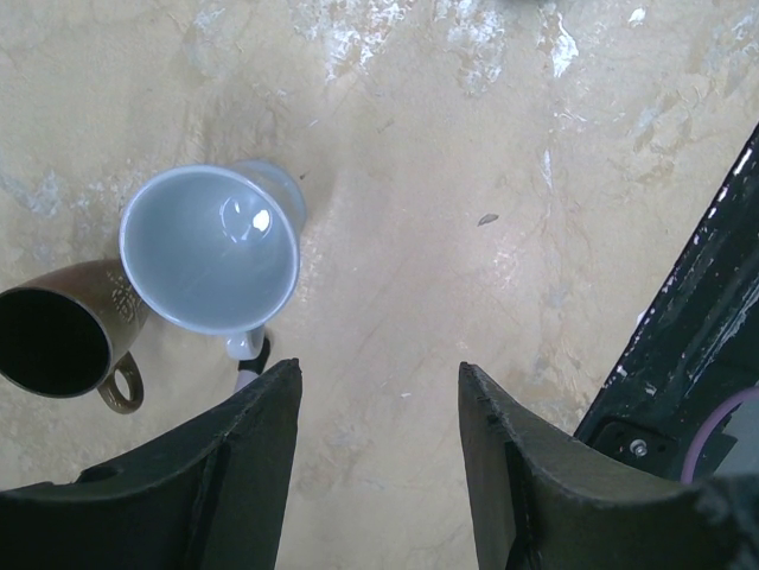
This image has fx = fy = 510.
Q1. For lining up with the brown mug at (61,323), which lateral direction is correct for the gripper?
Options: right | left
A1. left

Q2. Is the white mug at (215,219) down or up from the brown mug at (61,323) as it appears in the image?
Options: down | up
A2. up

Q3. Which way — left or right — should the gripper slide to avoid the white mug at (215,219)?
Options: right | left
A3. right

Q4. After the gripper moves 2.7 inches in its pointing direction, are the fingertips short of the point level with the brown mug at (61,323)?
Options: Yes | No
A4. Yes

